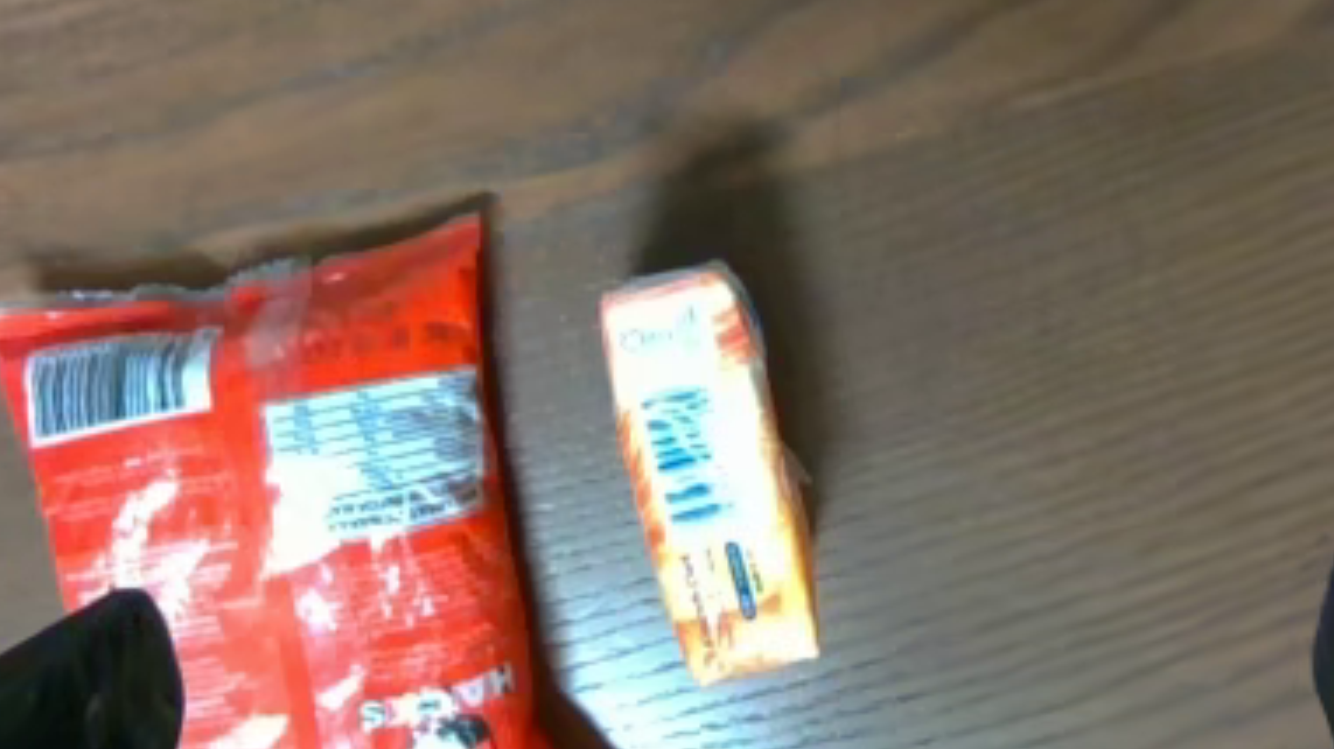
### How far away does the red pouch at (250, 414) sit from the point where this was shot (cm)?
Around 23.2 cm.

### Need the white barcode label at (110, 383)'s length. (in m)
Around 0.039 m.

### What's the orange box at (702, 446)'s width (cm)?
Around 2.8 cm.

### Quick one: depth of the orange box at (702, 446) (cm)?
Around 20.8 cm.

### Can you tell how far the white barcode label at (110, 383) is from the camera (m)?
Around 0.235 m.

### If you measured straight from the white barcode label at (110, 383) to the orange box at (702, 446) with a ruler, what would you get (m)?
Around 0.127 m.

